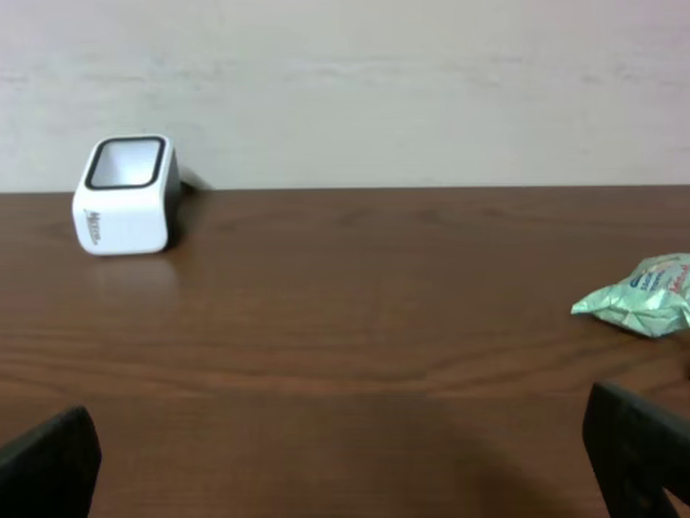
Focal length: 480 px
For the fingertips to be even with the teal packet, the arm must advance 0.23 m.
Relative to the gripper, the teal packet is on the right.
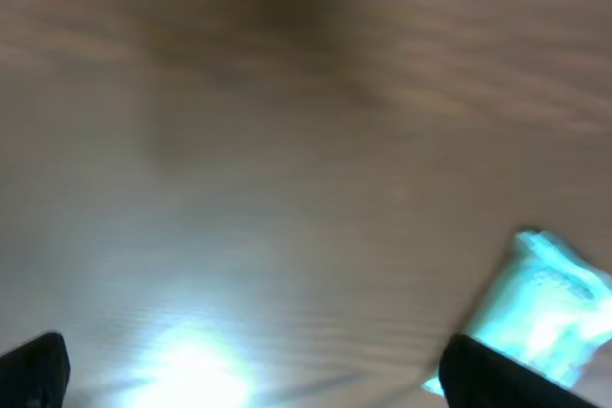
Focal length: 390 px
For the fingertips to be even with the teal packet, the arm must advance 0.14 m.
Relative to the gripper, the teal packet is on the right.
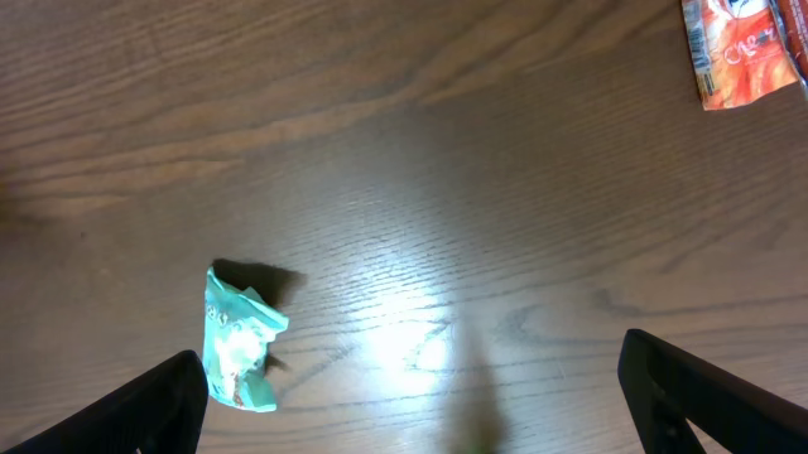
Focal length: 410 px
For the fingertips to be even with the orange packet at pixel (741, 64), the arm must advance 0.20 m.
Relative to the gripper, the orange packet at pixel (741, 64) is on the right.
